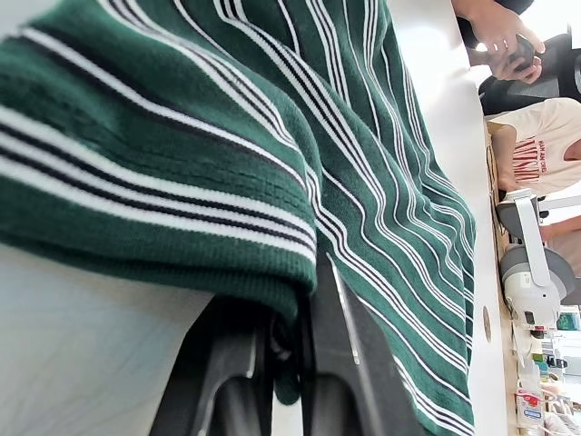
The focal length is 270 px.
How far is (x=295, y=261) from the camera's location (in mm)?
61

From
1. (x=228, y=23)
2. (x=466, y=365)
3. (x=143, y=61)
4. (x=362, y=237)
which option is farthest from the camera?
(x=466, y=365)

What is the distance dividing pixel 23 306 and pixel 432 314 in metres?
0.188

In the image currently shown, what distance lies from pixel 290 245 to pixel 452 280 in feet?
0.626

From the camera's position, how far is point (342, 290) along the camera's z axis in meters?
0.066

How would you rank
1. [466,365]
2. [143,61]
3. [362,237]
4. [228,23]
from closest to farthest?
[143,61] < [228,23] < [362,237] < [466,365]

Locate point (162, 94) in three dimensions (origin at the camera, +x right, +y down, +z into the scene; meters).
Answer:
(-0.028, -0.030, 0.060)

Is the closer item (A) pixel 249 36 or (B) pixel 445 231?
(A) pixel 249 36

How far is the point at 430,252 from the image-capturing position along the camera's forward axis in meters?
0.187

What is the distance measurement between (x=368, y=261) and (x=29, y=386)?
119mm

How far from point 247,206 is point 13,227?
0.166 feet

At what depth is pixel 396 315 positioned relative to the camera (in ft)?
0.461

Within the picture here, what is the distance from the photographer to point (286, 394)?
73 millimetres

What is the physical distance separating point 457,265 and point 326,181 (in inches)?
6.66

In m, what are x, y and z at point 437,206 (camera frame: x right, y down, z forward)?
(0.121, -0.022, 0.226)

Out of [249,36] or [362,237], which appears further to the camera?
[362,237]

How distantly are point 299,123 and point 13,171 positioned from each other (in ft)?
0.250

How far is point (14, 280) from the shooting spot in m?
0.062

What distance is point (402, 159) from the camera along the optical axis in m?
0.186

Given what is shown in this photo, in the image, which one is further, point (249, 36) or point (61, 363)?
point (249, 36)

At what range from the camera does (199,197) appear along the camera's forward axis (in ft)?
0.191

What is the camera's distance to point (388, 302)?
136mm

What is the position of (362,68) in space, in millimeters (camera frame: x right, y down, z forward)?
(38, -85, 143)
